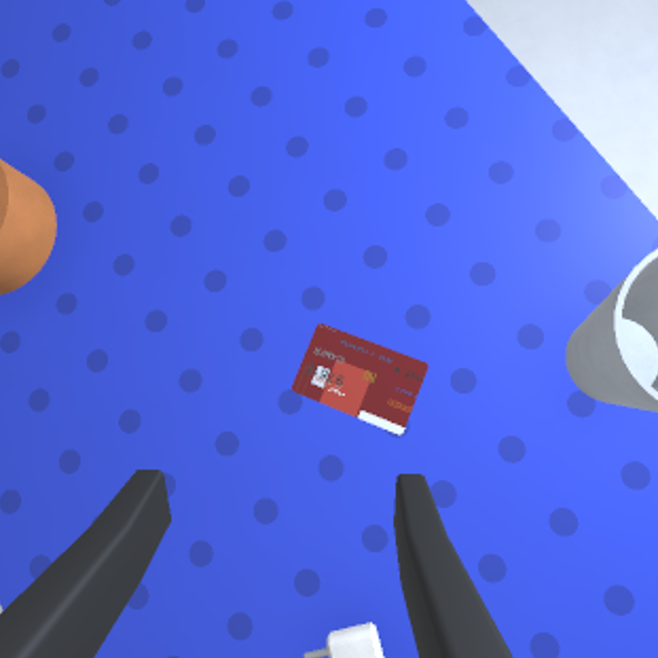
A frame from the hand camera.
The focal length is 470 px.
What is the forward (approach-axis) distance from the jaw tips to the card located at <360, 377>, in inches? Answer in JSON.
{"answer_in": 8.0}
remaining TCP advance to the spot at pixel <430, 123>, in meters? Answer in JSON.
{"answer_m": 0.298}
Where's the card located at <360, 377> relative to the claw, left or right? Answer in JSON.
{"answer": "right"}
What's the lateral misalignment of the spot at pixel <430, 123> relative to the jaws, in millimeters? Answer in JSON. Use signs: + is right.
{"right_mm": 78}
